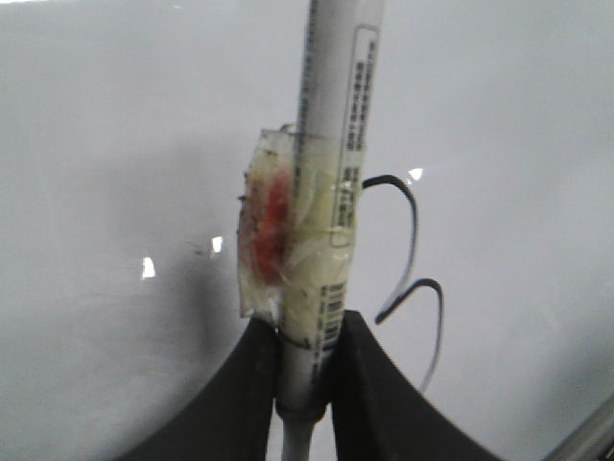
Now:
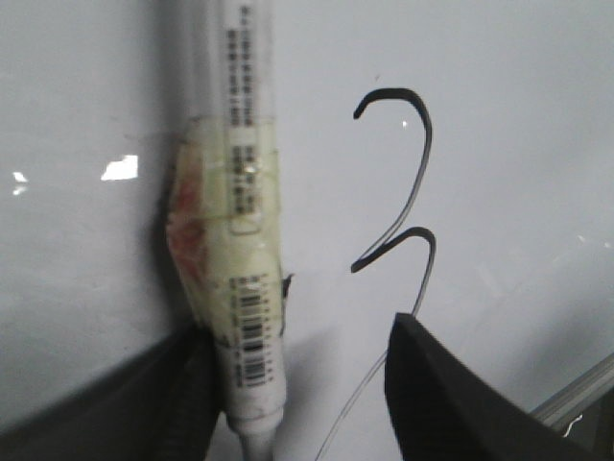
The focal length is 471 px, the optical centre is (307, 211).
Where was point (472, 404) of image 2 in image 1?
on the gripper
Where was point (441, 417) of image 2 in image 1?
on the gripper
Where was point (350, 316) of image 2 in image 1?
hidden
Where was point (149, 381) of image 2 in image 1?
on the gripper
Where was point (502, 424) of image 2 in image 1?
on the gripper
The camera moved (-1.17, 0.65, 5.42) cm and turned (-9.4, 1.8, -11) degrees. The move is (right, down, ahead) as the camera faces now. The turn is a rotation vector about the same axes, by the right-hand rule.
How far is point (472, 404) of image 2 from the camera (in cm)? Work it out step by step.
Match in image 1: it moves with the camera, so can't triangulate
Estimated depth: about 8.1 cm
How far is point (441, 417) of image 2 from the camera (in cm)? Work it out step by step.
Match in image 1: it moves with the camera, so can't triangulate
Estimated depth: about 9.3 cm
